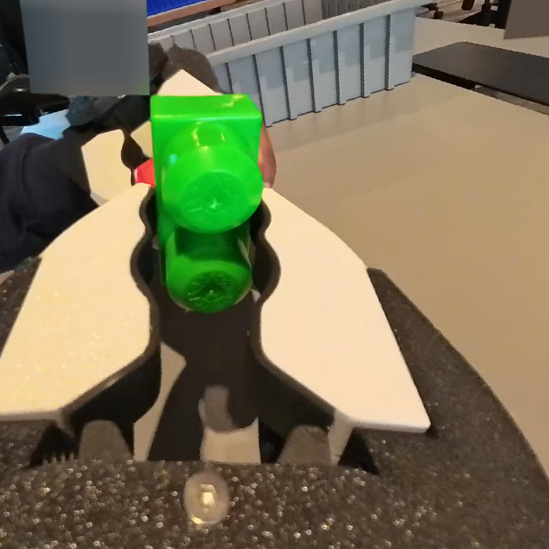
Q: For this image, determine the depth of point (329, 173).
(A) 14.7 inches (B) 25.5 inches
A: A
Q: Point (469, 419): more than 1 inch from the lens or not?
(A) Yes (B) No
A: A
Q: What depth would a depth sensor at the camera report for point (285, 400)?
(A) 2.9 inches (B) 10.8 inches (C) 1.5 inches (D) 5.6 inches
A: A
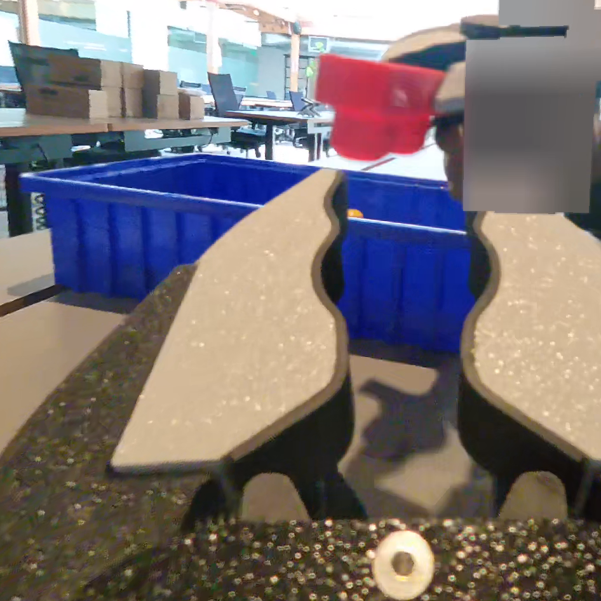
Q: For this image, determine the depth of point (115, 549).
(A) 1.2 inches (B) 5.4 inches (C) 0.5 inches (D) 2.5 inches
A: D
Q: Point (17, 105): more than 95 inches from the lens or not?
(A) No (B) Yes
A: B
Q: What depth would a depth sensor at the camera report for point (269, 465)?
(A) 2.8 inches (B) 1.9 inches (C) 6.2 inches (D) 4.2 inches
A: A
